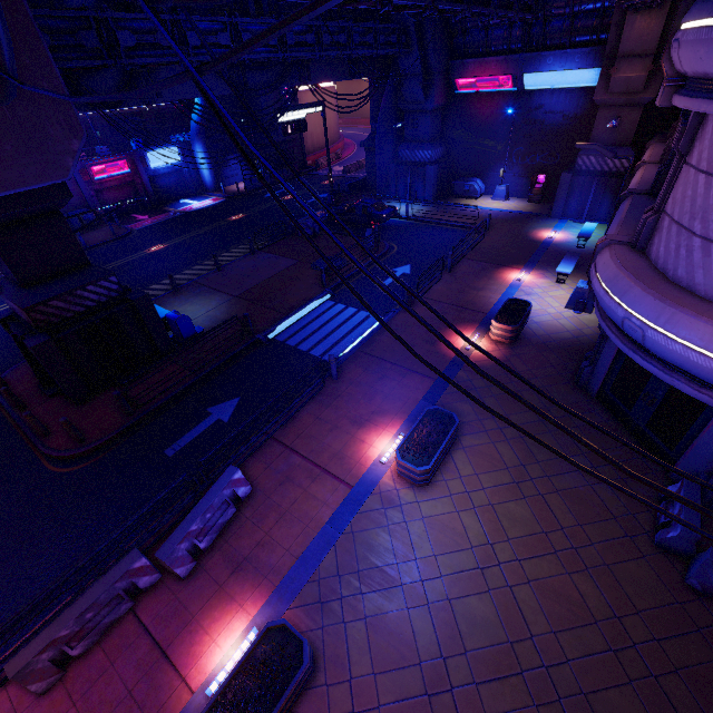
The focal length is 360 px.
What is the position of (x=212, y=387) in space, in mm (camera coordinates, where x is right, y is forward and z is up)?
(-5485, 13555, -1165)

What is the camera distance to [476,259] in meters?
20.1

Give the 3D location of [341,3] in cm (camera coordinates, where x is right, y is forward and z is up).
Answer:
(-35, 832, 823)

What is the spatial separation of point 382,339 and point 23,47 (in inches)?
475

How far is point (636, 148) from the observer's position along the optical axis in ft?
70.2

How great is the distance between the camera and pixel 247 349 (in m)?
15.3

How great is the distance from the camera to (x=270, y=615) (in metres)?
7.44

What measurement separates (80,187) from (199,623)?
3634cm

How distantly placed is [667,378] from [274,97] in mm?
43114

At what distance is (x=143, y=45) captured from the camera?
1203 cm

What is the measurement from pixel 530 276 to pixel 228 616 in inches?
717

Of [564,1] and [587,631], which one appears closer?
[587,631]

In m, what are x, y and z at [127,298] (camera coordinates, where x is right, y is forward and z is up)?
(-8.70, 13.55, 2.22)

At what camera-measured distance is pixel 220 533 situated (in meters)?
8.91

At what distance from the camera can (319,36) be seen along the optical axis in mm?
17250

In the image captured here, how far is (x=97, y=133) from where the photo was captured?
30.9 metres

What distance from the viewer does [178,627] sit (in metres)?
7.42

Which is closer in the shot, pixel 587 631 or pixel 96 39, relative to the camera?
pixel 587 631

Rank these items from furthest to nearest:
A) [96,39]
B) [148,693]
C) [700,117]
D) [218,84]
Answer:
[218,84], [96,39], [700,117], [148,693]

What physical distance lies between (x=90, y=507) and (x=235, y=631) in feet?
19.0

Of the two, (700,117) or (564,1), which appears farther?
(564,1)

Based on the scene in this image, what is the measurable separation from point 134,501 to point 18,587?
9.01 ft

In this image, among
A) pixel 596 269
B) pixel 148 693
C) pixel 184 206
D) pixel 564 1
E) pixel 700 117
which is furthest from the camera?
pixel 184 206
